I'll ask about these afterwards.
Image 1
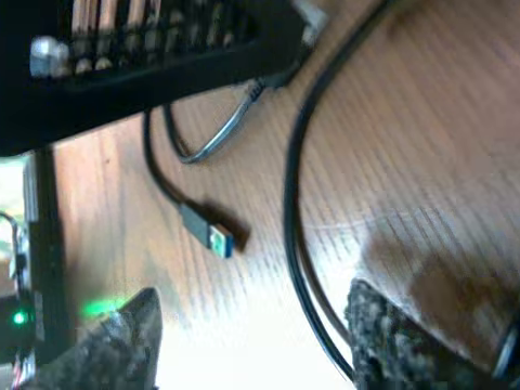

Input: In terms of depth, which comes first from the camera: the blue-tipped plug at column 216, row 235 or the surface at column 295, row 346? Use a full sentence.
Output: When the blue-tipped plug at column 216, row 235 and the surface at column 295, row 346 are compared by distance to the camera, the closer is the surface at column 295, row 346.
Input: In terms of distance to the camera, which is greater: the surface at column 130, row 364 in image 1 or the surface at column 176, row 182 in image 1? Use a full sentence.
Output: Between the surface at column 130, row 364 in image 1 and the surface at column 176, row 182 in image 1, the more distant from the lens is the surface at column 176, row 182 in image 1.
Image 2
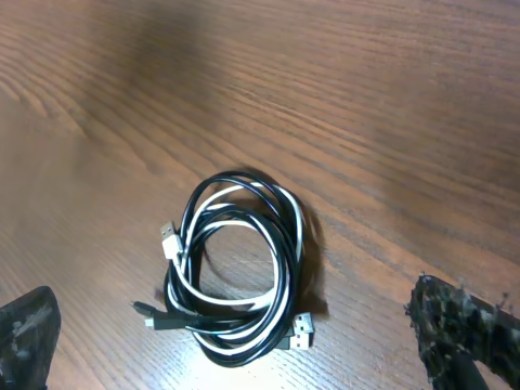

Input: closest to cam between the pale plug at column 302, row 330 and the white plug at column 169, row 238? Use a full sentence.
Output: Measured from the camera, the closer of the pale plug at column 302, row 330 and the white plug at column 169, row 238 is the pale plug.
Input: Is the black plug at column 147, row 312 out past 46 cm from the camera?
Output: no
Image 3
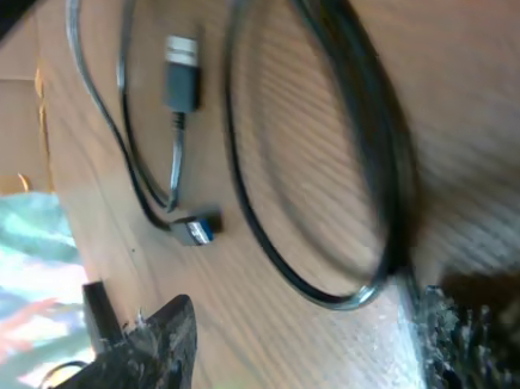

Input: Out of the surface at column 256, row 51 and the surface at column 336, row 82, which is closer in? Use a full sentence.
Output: In the comparison between the surface at column 256, row 51 and the surface at column 336, row 82, the closer to the camera is the surface at column 336, row 82.
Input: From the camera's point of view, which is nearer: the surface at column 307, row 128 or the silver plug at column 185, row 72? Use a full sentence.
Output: Of the surface at column 307, row 128 and the silver plug at column 185, row 72, the one in front from the camera's view is the surface at column 307, row 128.
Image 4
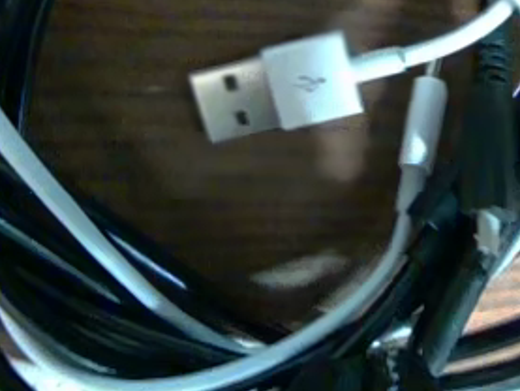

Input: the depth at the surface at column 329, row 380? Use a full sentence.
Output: The surface at column 329, row 380 is at a depth of 8.2 cm.
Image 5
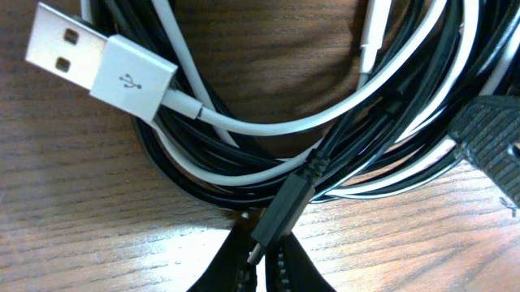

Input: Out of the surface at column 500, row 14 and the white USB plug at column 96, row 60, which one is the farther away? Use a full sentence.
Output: Of the surface at column 500, row 14 and the white USB plug at column 96, row 60, the one farther from the camera is the surface at column 500, row 14.
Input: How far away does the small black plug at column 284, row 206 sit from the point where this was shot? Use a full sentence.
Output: The distance between the lens and the small black plug at column 284, row 206 is 7.6 cm.
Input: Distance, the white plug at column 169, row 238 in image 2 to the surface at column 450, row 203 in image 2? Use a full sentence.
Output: As the crow flies, the white plug at column 169, row 238 in image 2 to the surface at column 450, row 203 in image 2 is 18.6 cm.
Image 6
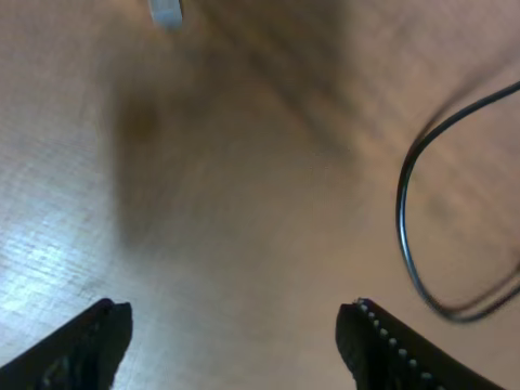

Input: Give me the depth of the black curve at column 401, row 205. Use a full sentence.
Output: The black curve at column 401, row 205 has a depth from the camera of 20.3 cm.
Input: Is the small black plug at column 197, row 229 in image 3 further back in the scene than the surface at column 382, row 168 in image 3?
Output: yes
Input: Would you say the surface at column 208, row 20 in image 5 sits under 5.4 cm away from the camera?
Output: no
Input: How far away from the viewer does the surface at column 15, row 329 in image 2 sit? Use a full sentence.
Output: Seen from the camera, the surface at column 15, row 329 in image 2 lies at a depth of 7.2 cm.
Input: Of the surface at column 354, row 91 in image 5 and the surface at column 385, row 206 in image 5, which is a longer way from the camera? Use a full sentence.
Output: Of the two, the surface at column 354, row 91 in image 5 and the surface at column 385, row 206 in image 5, the farther is the surface at column 385, row 206 in image 5.
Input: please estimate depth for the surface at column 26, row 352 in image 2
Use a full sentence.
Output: From where the picture was taken, the surface at column 26, row 352 in image 2 is about 7.6 cm away.
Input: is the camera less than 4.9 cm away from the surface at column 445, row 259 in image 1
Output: no
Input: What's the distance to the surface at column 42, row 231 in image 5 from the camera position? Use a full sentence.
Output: Along the camera's viewing axis, the surface at column 42, row 231 in image 5 is 8.3 cm out.
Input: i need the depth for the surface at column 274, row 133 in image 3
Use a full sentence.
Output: The estimated depth of the surface at column 274, row 133 in image 3 from the camera is 13.8 cm.
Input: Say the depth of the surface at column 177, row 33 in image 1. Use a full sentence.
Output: As far as I can tell, the surface at column 177, row 33 in image 1 is 8.8 cm from the camera.
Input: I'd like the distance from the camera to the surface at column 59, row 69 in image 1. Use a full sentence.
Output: The surface at column 59, row 69 in image 1 lies at roughly 7.2 cm from the camera.
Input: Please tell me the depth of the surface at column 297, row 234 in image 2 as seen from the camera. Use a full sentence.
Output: Along the camera's viewing axis, the surface at column 297, row 234 in image 2 is 23.8 cm out.
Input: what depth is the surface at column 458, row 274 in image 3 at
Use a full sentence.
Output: From where the picture was taken, the surface at column 458, row 274 in image 3 is about 8.5 cm away.
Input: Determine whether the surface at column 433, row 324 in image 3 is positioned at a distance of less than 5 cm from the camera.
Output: no
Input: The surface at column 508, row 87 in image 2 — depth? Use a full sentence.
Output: Seen from the camera, the surface at column 508, row 87 in image 2 lies at a depth of 22.6 cm.
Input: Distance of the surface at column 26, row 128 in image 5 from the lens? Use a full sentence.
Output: From the lens, the surface at column 26, row 128 in image 5 is about 7.2 cm away.
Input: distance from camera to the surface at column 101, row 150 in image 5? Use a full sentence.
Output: Along the camera's viewing axis, the surface at column 101, row 150 in image 5 is 7.9 cm out.
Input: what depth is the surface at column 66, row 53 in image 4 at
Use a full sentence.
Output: The depth of the surface at column 66, row 53 in image 4 is 9.9 cm.
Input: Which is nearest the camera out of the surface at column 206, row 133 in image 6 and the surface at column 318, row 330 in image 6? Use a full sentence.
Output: When the surface at column 206, row 133 in image 6 and the surface at column 318, row 330 in image 6 are compared by distance to the camera, the closer is the surface at column 206, row 133 in image 6.
